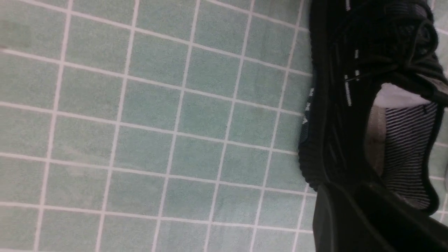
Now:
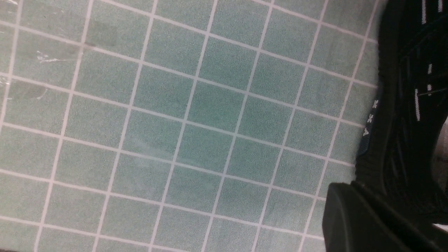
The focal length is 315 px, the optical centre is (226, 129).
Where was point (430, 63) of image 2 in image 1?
[356, 49]
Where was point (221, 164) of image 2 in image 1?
[163, 164]
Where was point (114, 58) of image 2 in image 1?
[32, 61]
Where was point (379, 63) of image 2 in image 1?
[313, 50]
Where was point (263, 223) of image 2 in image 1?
[213, 220]
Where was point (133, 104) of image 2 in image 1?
[58, 109]
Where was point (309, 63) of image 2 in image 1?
[244, 55]
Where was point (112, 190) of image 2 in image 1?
[45, 203]
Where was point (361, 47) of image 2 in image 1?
[293, 36]
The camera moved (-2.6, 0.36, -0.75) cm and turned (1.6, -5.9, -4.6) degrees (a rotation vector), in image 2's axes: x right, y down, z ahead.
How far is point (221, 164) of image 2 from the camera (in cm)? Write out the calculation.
Match in image 1: (163, 164)
Lens distortion: small
Corrected for the turn = (163, 164) rotated by (-1.6, 5.9, 4.6) degrees = (193, 169)
Shift in x = 193 - 221 = -28 px
Pixels from centre = 193 - 226 = -33 px
Depth = (focal length * move right - pixels from centre * move ahead) / shift = (315 * (-2.6) - (-33) * (-0.75)) / (-28) = (-819 - 24.75) / (-28) = -843.75 / (-28) = 30.1 cm
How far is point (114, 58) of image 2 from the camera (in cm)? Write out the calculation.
Match in image 1: (32, 61)
Lens distortion: small
Corrected for the turn = (32, 61) rotated by (-1.6, 5.9, 4.6) degrees = (80, 60)
Shift in x = 80 - 114 = -34 px
Pixels from centre = 80 - 226 = -146 px
Depth = (focal length * move right - pixels from centre * move ahead) / shift = (315 * (-2.6) - (-146) * (-0.75)) / (-34) = (-819 - 109.5) / (-34) = -928.5 / (-34) = 27.3 cm
